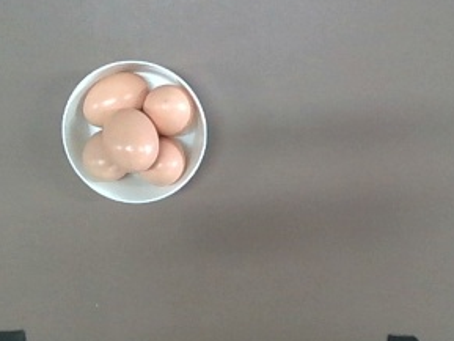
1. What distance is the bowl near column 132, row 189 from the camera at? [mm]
Estimated at 516 mm.
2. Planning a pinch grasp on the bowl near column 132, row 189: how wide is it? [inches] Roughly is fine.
I'd say 5 in.
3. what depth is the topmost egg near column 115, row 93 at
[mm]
Maybe 503 mm.
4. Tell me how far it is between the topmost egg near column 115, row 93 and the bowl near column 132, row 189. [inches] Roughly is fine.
~3 in
